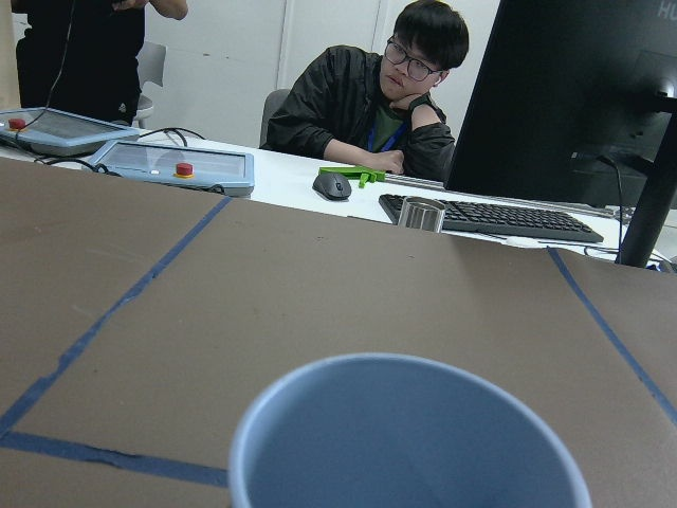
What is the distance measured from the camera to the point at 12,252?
1.331 ft

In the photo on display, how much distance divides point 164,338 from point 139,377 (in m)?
0.042

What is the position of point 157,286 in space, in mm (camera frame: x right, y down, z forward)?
(-148, 27, 396)

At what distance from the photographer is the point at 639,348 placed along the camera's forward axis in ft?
1.398

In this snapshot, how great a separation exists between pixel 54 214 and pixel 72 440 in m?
0.312

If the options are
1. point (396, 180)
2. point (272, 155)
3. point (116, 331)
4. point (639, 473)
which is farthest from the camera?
point (272, 155)

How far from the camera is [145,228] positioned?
19.28 inches

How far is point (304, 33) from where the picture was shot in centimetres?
227.5

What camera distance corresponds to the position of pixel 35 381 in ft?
0.918

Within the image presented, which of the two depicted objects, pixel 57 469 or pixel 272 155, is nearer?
pixel 57 469

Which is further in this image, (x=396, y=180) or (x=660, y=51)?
(x=396, y=180)

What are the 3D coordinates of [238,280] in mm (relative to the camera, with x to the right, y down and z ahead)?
(-88, 25, 424)

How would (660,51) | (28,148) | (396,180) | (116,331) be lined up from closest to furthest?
1. (116,331)
2. (660,51)
3. (28,148)
4. (396,180)

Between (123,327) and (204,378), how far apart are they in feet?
0.258

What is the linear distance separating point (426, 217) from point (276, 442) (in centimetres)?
50.5

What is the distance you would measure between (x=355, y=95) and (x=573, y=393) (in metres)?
1.124

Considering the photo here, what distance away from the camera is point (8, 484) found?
219 millimetres

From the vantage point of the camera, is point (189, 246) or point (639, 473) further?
point (189, 246)

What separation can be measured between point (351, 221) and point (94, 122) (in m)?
0.820

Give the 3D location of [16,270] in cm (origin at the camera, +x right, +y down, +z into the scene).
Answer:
(-25.4, 1.4, 38.3)

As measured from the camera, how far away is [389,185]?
114.1 cm

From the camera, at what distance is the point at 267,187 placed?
0.997 m

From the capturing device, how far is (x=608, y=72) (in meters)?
0.628
